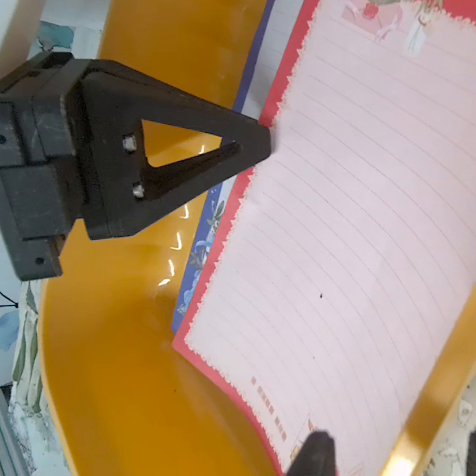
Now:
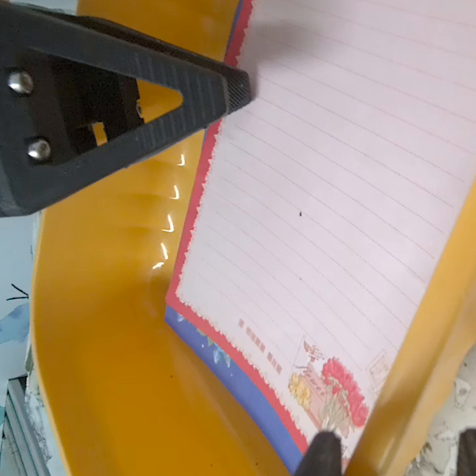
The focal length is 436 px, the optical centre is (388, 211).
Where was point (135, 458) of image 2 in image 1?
[144, 471]
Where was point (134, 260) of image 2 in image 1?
[140, 276]
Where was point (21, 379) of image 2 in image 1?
[4, 389]
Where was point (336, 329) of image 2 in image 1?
[349, 351]
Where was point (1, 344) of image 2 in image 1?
out of view
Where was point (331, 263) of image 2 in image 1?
[345, 290]
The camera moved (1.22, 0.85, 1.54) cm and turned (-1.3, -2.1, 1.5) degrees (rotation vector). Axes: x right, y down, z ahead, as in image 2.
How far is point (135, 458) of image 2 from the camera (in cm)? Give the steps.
Same point in image 1: (144, 471)
Lens distortion: small, but non-square pixels can throw off triangulation
Depth by eye ≈ 22.1 cm
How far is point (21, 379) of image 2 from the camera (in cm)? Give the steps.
Same point in image 1: (4, 389)
Lens distortion: small, but non-square pixels can throw off triangulation
Depth by eye ≈ 57.5 cm
